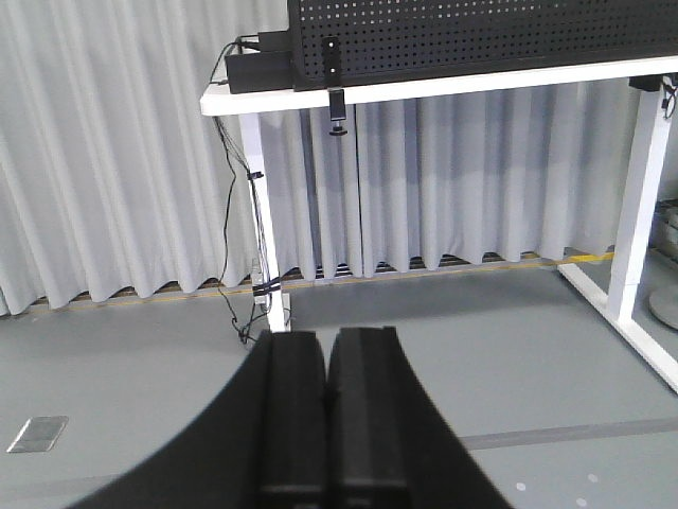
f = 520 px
> I need to know if the surface at <659, 130> is closer than 2.5 ft to the camera. Write 1 for yes and 0 for no.
0
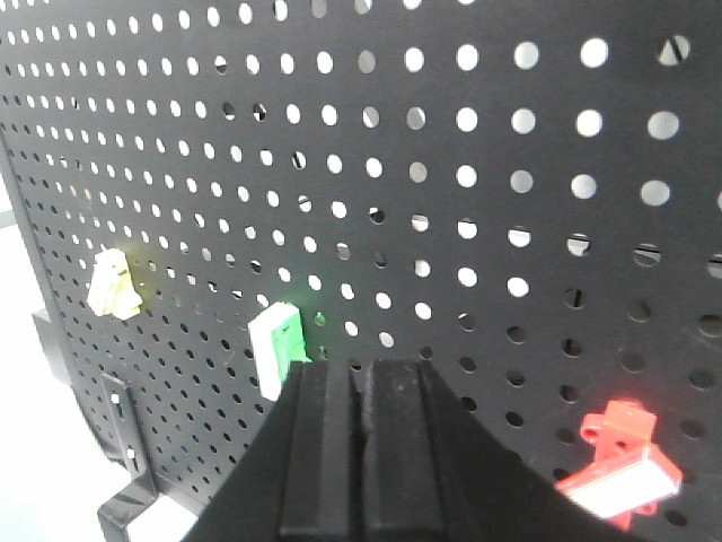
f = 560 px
> I need to know if the surface at <630, 436> is closer than 0.3 ft to the camera. Write 1 for yes and 0 for no.
0
